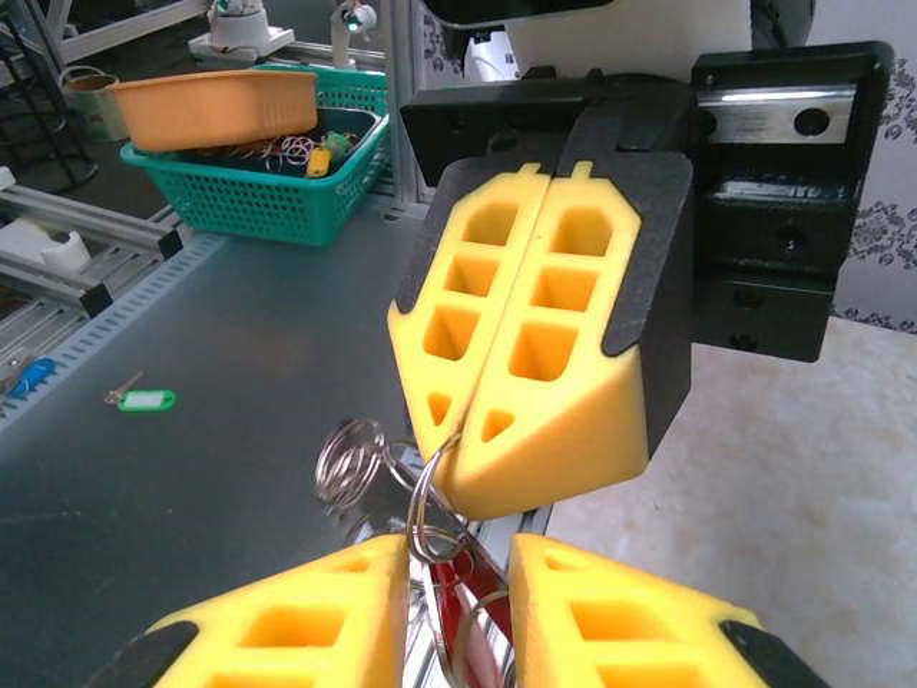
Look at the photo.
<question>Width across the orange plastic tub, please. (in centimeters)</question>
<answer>6.9</answer>
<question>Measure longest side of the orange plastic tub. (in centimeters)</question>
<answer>21.0</answer>
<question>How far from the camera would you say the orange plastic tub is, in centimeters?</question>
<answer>56.4</answer>
